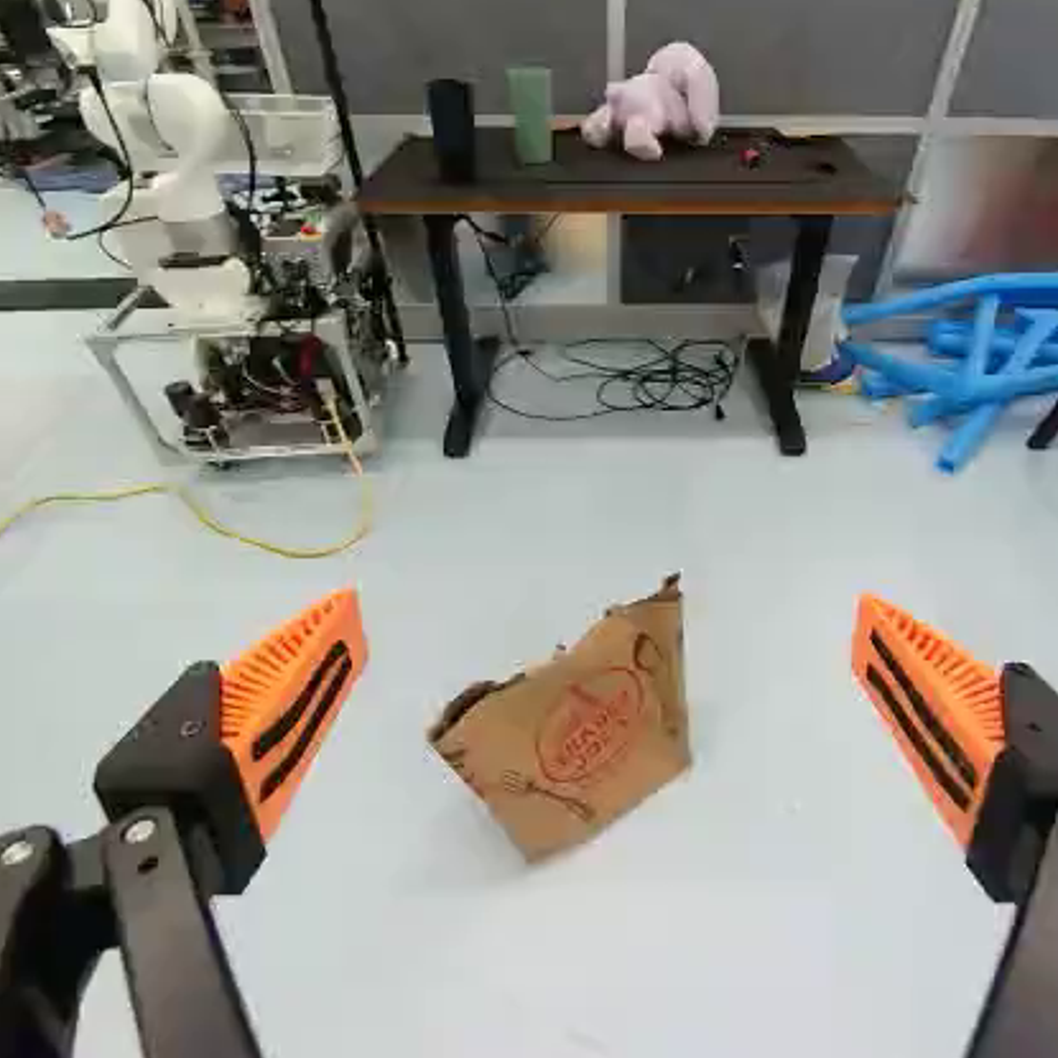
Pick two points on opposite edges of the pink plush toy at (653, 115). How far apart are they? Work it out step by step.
Physical span ≈ 25.8 cm
Endpoints: (619, 140), (713, 74)
Span in the image = sqrt((713 - 619)^2 + (140 - 74)^2) = 115 px
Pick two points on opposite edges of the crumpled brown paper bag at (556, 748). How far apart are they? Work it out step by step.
Physical span ≈ 32.2 cm
Endpoints: (475, 794), (682, 677)
Span in the image = sqrt((682 - 475)^2 + (794 - 677)^2) = 238 px
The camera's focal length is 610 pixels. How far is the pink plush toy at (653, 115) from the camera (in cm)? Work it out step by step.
Distance from the camera = focal length * physical span / span in the image = 610 * 25.8 / 115 = 136.9 cm
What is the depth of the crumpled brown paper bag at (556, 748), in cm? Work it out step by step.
Distance from the camera = focal length * physical span / span in the image = 610 * 32.2 / 238 = 82.5 cm
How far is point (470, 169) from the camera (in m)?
1.225
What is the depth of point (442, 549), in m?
1.327
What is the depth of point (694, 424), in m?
1.680
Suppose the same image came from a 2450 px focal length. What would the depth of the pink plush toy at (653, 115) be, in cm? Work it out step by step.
Distance from the camera = focal length * physical span / span in the image = 2450 * 25.8 / 115 = 549.7 cm
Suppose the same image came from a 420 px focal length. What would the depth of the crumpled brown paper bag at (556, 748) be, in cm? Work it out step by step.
Distance from the camera = focal length * physical span / span in the image = 420 * 32.2 / 238 = 56.8 cm
